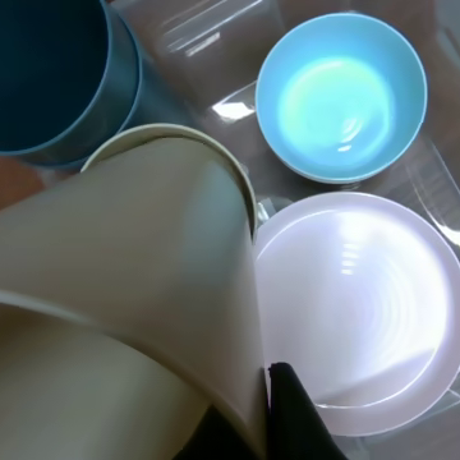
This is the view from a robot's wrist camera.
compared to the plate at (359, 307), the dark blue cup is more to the left in this shot.
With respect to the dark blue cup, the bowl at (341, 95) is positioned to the right in the frame.
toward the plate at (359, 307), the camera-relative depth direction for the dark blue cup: farther
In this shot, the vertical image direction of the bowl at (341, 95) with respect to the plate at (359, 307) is up.
